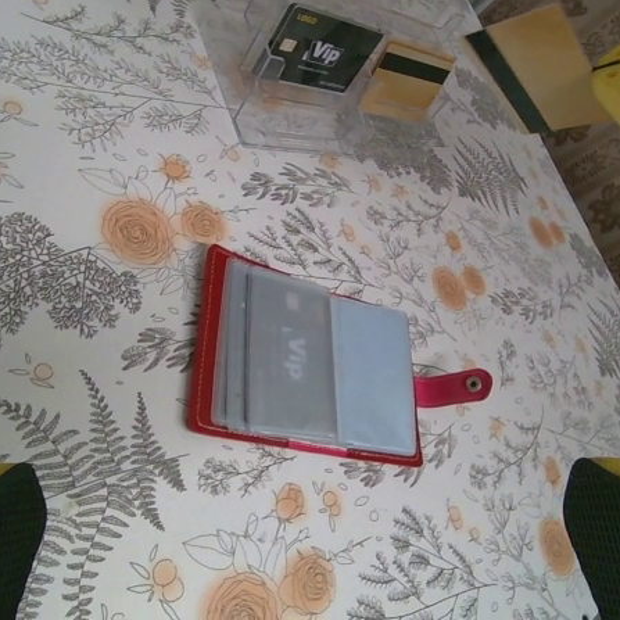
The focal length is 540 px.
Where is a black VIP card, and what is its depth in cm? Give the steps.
Pixel: (307, 54)
Edge pixels: (310, 86), (334, 17)
Span in the image = √((334 - 310)² + (86 - 17)²) = 73 px
Actual span ≈ 5.2 cm
Depth = focal length · actual span / span in the image = 540 · 5.2 / 73 = 38.5 cm
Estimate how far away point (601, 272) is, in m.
0.645
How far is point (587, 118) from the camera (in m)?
0.292
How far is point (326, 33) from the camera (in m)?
0.360
